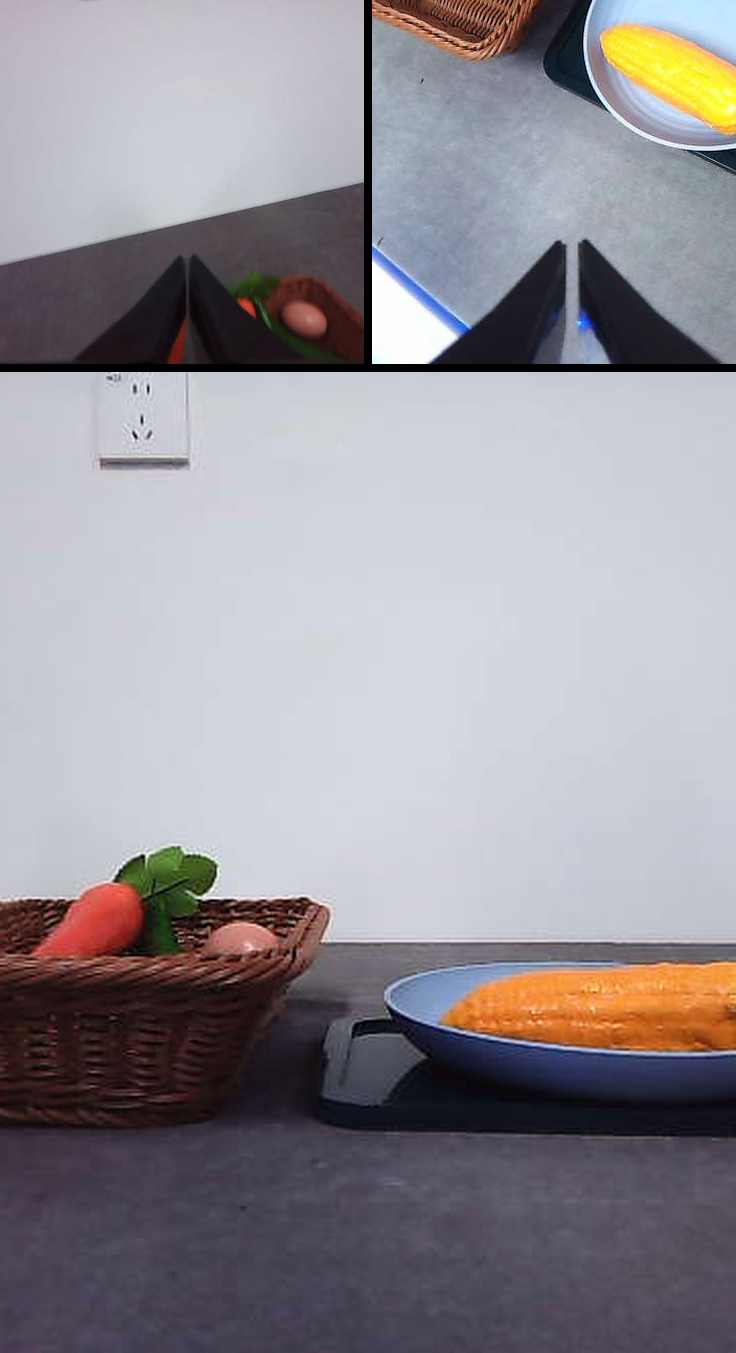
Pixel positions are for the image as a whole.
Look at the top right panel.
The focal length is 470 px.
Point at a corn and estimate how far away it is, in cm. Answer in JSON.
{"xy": [682, 76], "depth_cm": 32.0}
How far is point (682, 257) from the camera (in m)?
0.332
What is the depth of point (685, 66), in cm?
32.1
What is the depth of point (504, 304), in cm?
8.6
